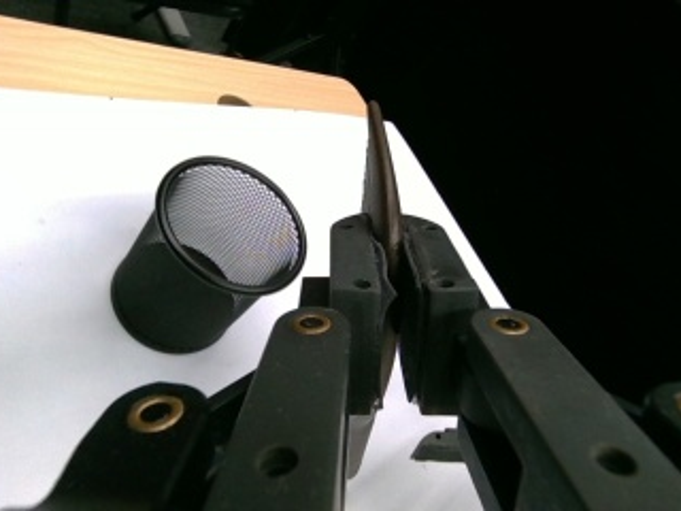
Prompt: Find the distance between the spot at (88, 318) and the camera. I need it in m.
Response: 0.283 m

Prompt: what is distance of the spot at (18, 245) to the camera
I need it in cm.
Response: 28.0 cm

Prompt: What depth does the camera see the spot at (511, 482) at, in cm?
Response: 6.4 cm

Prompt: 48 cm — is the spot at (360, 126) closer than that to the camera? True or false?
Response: false

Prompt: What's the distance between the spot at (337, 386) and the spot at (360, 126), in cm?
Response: 56.6 cm

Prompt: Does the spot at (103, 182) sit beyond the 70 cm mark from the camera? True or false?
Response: false

